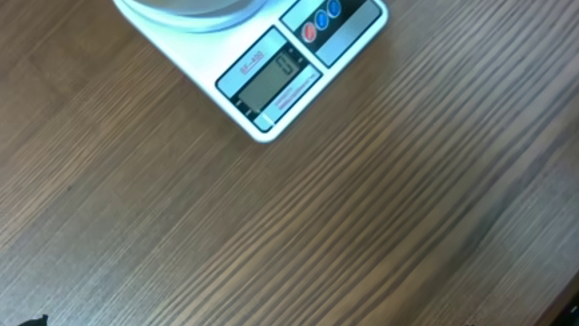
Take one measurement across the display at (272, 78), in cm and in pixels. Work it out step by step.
Physical size ≈ 5.0 cm
Edge pixels: (247, 104), (292, 58)
Size in the image = √((292 - 247)² + (104 - 58)²) = 64 px
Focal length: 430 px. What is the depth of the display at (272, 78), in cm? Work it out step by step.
Distance from the camera = focal length · physical size / size in the image = 430 · 5.0 / 64 = 33.6 cm
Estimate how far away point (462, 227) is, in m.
0.345
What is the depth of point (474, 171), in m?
0.350
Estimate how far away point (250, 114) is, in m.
0.329
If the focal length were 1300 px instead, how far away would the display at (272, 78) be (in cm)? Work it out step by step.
Distance from the camera = focal length · physical size / size in the image = 1300 · 5.0 / 64 = 101.6 cm
